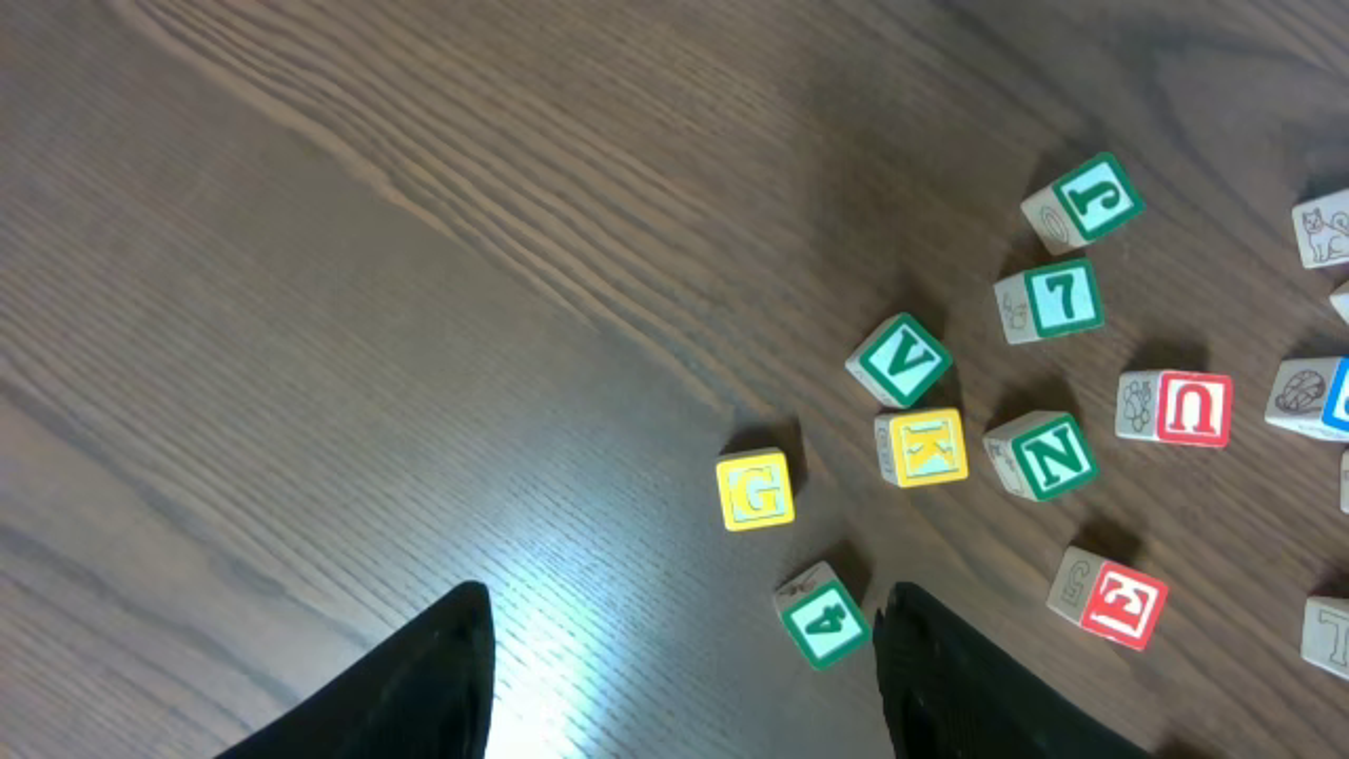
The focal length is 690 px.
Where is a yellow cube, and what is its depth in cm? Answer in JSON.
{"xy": [755, 507], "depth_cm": 29.4}
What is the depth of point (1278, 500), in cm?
31.2
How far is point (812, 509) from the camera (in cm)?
32.2
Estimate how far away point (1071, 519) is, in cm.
31.6
